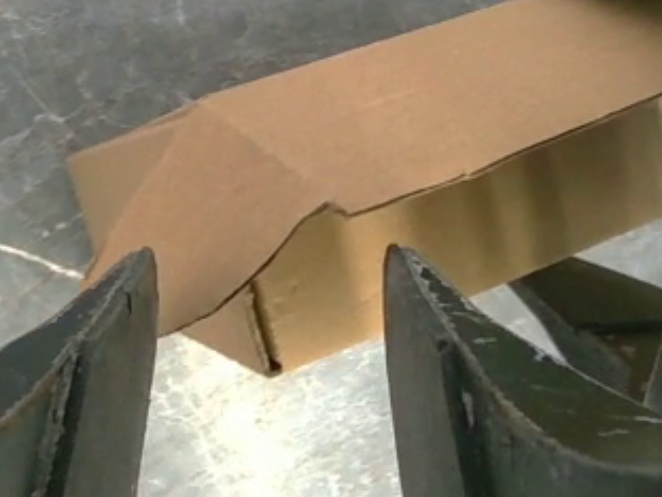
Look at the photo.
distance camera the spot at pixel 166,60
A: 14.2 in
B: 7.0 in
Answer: A
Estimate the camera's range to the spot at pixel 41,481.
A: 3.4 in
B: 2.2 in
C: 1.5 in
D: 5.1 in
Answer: A
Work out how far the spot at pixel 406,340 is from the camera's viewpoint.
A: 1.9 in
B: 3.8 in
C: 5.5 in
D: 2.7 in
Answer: C
